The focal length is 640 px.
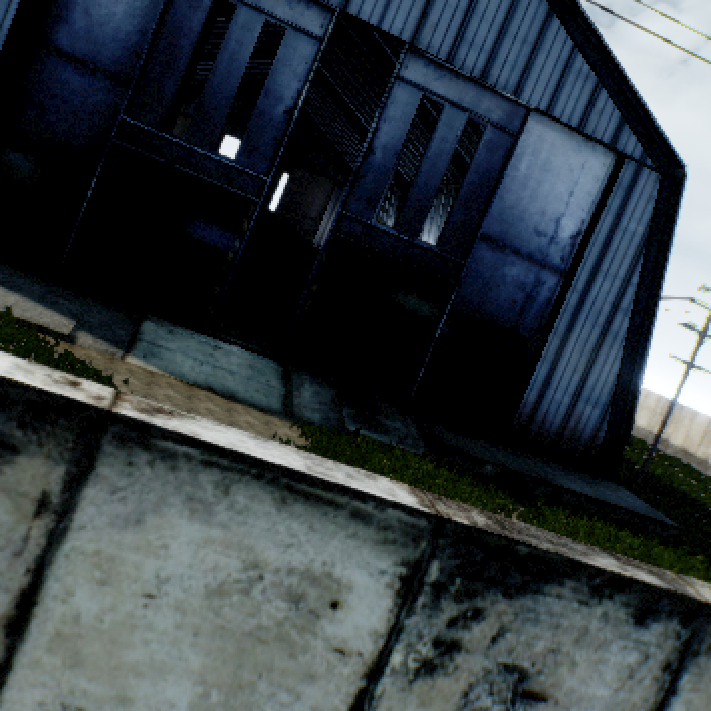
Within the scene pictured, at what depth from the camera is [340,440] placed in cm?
1562

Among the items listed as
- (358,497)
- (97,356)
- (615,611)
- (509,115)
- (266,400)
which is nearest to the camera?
(358,497)

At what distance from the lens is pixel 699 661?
9.36 ft

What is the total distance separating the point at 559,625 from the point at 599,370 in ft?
72.1

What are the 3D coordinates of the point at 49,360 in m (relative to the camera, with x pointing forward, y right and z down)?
(13.52, -6.53, 0.03)

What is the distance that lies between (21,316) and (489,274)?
14.0 m

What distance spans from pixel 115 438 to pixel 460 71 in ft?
65.2

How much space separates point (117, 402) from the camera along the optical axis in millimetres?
2119

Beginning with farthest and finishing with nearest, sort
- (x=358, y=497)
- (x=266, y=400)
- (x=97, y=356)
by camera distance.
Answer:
(x=266, y=400)
(x=97, y=356)
(x=358, y=497)

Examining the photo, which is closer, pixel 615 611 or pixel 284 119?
pixel 615 611

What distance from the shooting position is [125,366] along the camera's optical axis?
15561 millimetres

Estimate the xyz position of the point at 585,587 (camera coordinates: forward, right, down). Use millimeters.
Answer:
(2631, 873, 860)

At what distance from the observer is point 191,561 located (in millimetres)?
2226

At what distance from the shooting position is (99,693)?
2265mm

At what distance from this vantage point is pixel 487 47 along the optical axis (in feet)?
63.8

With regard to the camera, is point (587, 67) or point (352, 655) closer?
point (352, 655)

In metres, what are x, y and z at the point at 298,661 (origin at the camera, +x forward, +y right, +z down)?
(2.41, -0.21, 1.05)

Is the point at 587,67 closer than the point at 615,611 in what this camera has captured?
No

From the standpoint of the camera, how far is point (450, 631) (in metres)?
2.53

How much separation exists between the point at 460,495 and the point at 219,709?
14.1m

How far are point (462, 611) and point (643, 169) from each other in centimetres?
2263

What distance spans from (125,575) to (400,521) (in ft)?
3.09

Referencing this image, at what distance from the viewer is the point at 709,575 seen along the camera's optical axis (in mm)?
18195
